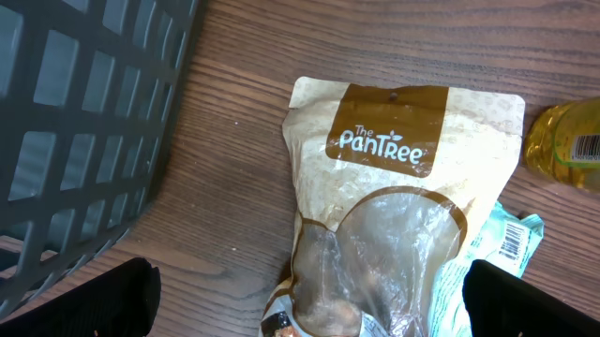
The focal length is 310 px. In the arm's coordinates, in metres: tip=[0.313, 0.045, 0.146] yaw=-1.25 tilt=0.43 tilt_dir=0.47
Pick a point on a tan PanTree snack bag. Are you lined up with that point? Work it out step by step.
Tan PanTree snack bag: pixel (405, 151)
Going straight down, the gripper lands at: (310, 214)
Error right in the image ≈ 0.060 m
Error up in the image ≈ 0.043 m
Image right, in the arm's axes = (cos(yaw), sin(yaw)) = (cos(-1.25), sin(-1.25)) = (0.315, -0.949)
Image up, in the arm's axes = (-sin(yaw), cos(yaw)) = (0.949, 0.315)
Move = error right × image right + error up × image up = 0.060 × (0.315, -0.949) + 0.043 × (0.949, 0.315) = (0.060, -0.043) m
Goal = tip + move = (0.313, 0.045) + (0.060, -0.043) = (0.373, 0.002) m
Length of the move = √(0.060² + (-0.043)²) = 0.074 m
Lined up (within 0.02 m)? 0.074 ≥ 0.02, so no
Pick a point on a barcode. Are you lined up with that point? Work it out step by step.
Barcode: pixel (582, 144)
Going straight down, the gripper lands at: (310, 214)
Error right in the image ≈ 0.166 m
Error up in the image ≈ 0.048 m
Image right, in the arm's axes = (cos(yaw), sin(yaw)) = (cos(-1.25), sin(-1.25)) = (0.315, -0.949)
Image up, in the arm's axes = (-sin(yaw), cos(yaw)) = (0.949, 0.315)
Move = error right × image right + error up × image up = 0.166 × (0.315, -0.949) + 0.048 × (0.949, 0.315) = (0.098, -0.142) m
Goal = tip + move = (0.313, 0.045) + (0.098, -0.142) = (0.411, -0.097) m
Length of the move = √(0.098² + (-0.142)²) = 0.173 m
Lined up (within 0.02 m)? 0.173 ≥ 0.02, so no
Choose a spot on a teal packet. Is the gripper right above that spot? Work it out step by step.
Teal packet: pixel (504, 243)
Going straight down, the gripper lands at: (310, 214)
Error right in the image ≈ 0.139 m
Error up in the image ≈ -0.021 m
Image right, in the arm's axes = (cos(yaw), sin(yaw)) = (cos(-1.25), sin(-1.25)) = (0.315, -0.949)
Image up, in the arm's axes = (-sin(yaw), cos(yaw)) = (0.949, 0.315)
Move = error right × image right + error up × image up = 0.139 × (0.315, -0.949) + (-0.021) × (0.949, 0.315) = (0.024, -0.139) m
Goal = tip + move = (0.313, 0.045) + (0.024, -0.139) = (0.337, -0.094) m
Length of the move = √(0.024² + (-0.139)²) = 0.141 m
Lined up (within 0.02 m)? 0.141 ≥ 0.02, so no
